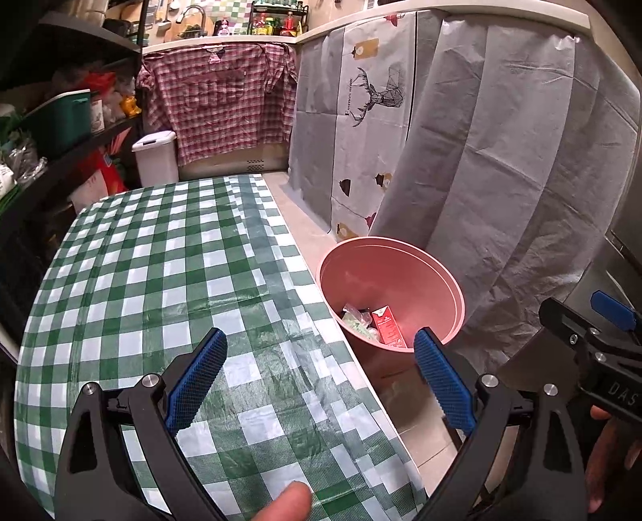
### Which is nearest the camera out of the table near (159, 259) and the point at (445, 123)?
table near (159, 259)

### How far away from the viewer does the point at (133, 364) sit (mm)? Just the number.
183

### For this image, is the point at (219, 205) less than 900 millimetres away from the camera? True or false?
true

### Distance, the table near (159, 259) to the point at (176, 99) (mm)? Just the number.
1070

